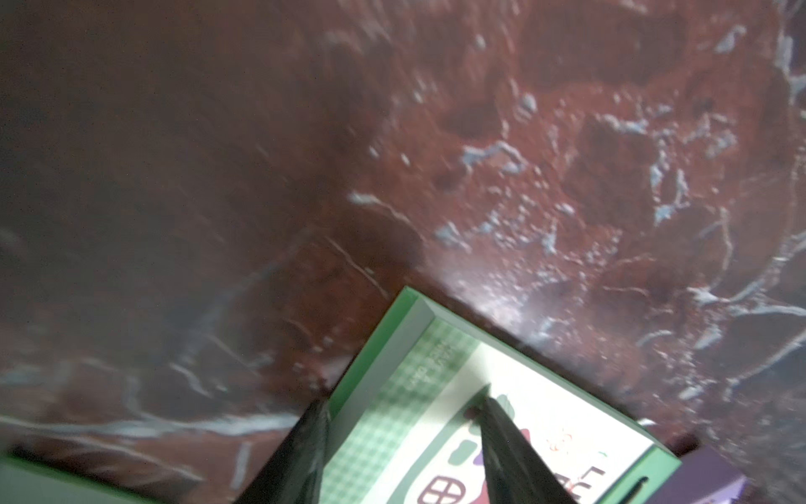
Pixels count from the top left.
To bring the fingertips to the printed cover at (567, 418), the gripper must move 6 cm to the right, 1 cm down and 1 cm forward.
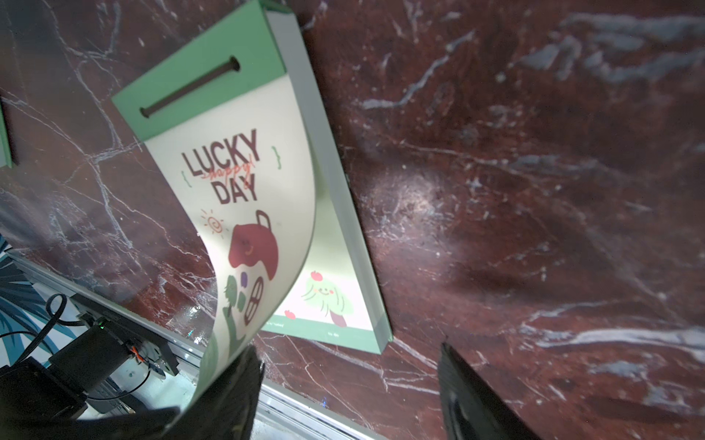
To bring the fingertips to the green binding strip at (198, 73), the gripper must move 5 cm to the left, 9 cm up and 4 cm forward.
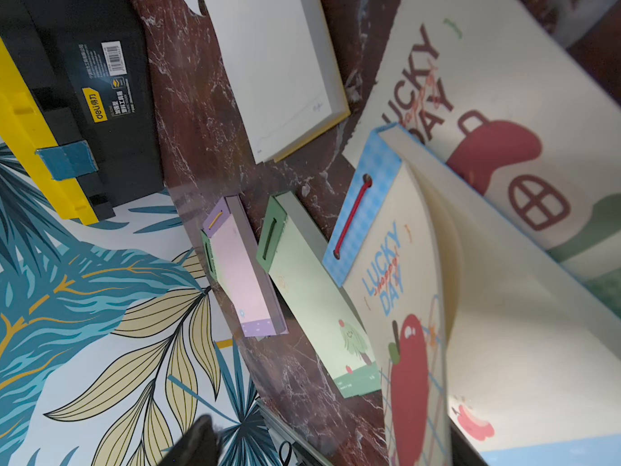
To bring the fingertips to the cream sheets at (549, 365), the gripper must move 8 cm to the right, 1 cm up and 2 cm forward.
